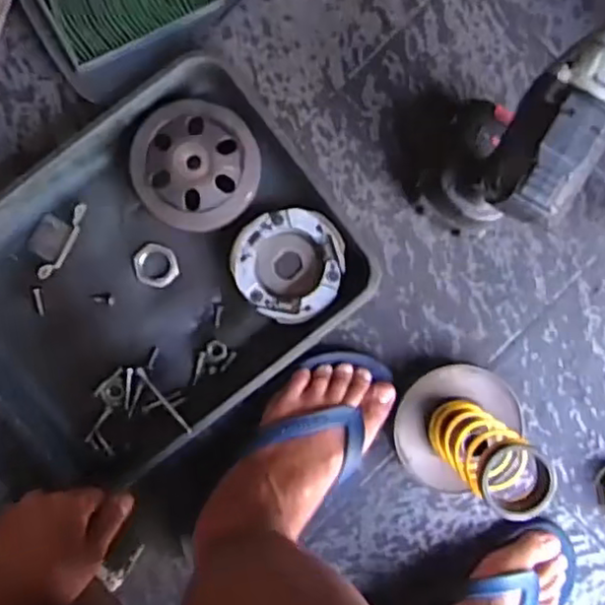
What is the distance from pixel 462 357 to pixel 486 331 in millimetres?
35

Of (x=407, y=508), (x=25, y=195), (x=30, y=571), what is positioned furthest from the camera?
(x=407, y=508)

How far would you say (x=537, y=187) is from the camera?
16.21 inches

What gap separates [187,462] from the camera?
2.099 feet

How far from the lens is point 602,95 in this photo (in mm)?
408

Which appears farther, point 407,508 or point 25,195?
point 407,508

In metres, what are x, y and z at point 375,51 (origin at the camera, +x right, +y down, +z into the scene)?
(0.071, -0.241, 0.641)

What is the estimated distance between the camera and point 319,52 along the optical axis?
64.3 cm

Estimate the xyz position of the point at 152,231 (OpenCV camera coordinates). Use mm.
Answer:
(-144, -68, 638)

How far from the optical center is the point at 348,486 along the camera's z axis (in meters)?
0.667

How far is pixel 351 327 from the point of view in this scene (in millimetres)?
656

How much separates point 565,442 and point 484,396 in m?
0.114

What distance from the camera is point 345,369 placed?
2.083 feet

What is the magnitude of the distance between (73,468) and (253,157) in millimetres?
336

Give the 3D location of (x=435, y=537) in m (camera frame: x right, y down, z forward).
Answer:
(0.136, 0.242, 0.672)

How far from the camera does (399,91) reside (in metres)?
0.646

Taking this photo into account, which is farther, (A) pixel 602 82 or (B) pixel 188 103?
(B) pixel 188 103

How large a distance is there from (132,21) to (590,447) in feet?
1.988

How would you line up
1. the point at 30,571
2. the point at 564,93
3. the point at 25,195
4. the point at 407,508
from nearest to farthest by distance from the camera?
the point at 564,93, the point at 30,571, the point at 25,195, the point at 407,508

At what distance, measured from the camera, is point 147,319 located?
0.640 meters

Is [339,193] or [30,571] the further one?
[339,193]

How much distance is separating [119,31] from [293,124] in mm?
175
